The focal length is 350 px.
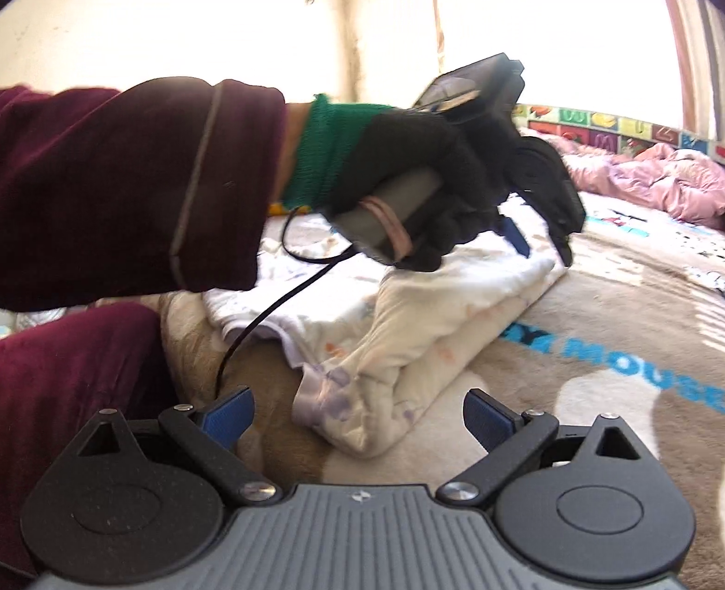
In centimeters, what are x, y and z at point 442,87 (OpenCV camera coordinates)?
(5.7, -15.0, 21.3)

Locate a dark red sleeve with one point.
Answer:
(131, 190)

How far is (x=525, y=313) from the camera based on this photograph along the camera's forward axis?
279mm

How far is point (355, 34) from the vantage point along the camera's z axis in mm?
2055

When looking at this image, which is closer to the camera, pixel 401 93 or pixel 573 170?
pixel 573 170

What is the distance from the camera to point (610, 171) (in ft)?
3.66

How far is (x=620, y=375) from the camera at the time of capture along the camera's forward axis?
0.19m

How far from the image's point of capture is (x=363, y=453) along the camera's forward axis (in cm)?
15.5

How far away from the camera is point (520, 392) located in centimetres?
19.3

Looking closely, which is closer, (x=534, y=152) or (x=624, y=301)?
(x=534, y=152)

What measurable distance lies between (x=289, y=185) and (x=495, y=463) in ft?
0.53

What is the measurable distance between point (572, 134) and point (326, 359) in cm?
184.1

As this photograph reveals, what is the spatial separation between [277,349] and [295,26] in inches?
94.56

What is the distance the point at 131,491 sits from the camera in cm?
4.6

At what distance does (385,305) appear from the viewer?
23.0 centimetres

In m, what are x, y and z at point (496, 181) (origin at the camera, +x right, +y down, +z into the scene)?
(0.095, -0.081, 0.224)

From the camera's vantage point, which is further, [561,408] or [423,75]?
[423,75]

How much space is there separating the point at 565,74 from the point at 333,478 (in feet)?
6.73
